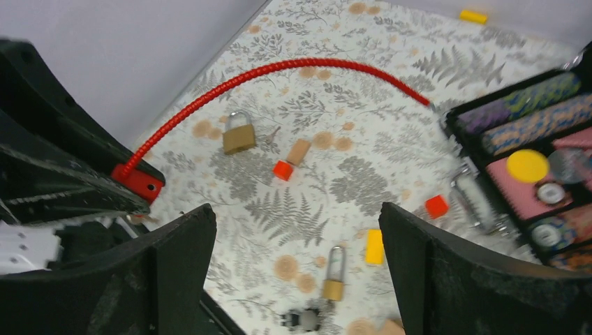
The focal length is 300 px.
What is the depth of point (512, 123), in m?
0.44
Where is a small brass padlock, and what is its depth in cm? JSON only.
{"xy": [239, 135], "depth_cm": 60.7}
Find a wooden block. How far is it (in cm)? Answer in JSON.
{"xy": [301, 146], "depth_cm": 56.2}
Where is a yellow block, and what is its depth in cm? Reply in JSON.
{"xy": [375, 248], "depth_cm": 45.1}
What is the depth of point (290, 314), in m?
0.44
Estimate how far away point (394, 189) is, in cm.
49.2
